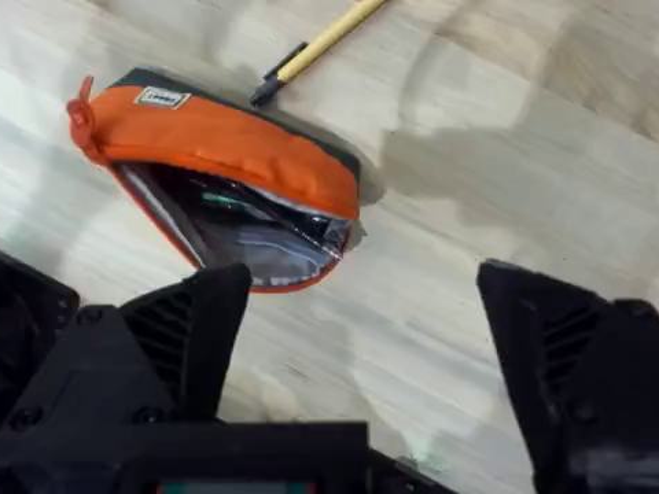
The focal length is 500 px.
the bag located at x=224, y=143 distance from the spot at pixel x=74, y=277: 30.3cm.
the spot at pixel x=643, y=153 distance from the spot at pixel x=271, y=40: 28.0cm.
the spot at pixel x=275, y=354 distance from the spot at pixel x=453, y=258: 20.9cm.
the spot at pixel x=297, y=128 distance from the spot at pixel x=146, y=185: 12.2cm.
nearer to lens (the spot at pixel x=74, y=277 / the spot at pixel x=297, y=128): The spot at pixel x=297, y=128.
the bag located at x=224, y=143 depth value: 33.6cm.
